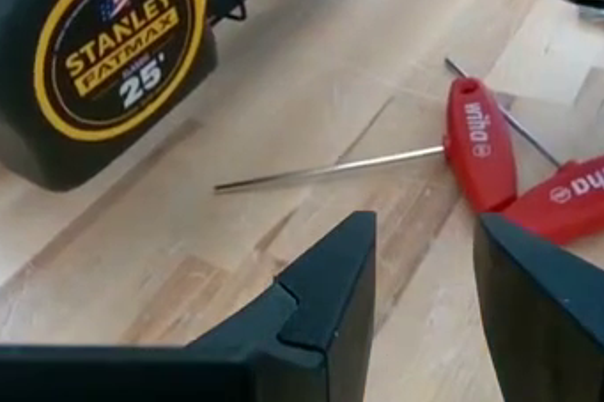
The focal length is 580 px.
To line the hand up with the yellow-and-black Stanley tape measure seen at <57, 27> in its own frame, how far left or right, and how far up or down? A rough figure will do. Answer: Left: 9 centimeters, up: 3 centimeters.
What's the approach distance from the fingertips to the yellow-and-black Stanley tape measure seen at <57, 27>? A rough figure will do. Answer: 6 centimeters.
